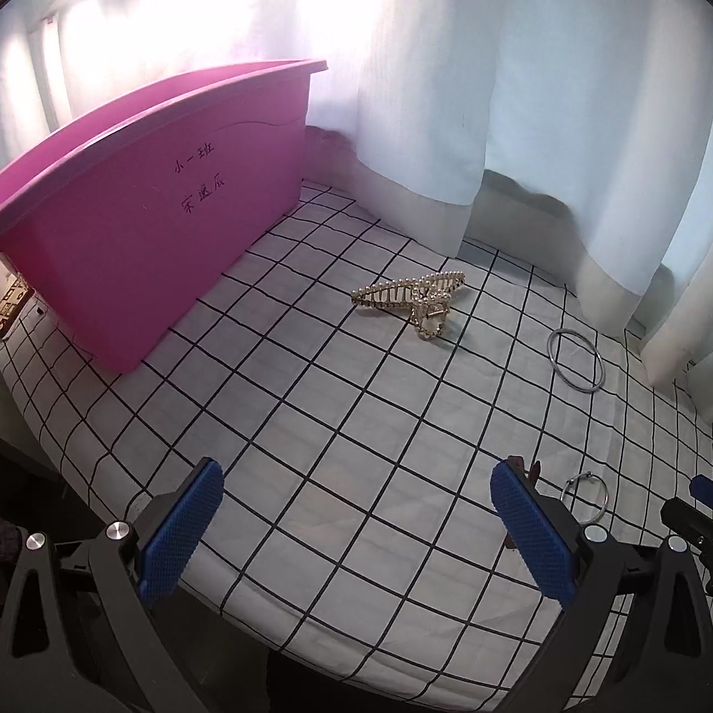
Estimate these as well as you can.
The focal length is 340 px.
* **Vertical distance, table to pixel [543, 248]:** 26 mm
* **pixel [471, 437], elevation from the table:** 0 mm
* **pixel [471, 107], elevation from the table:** 167 mm
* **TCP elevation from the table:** 94 mm
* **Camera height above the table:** 222 mm
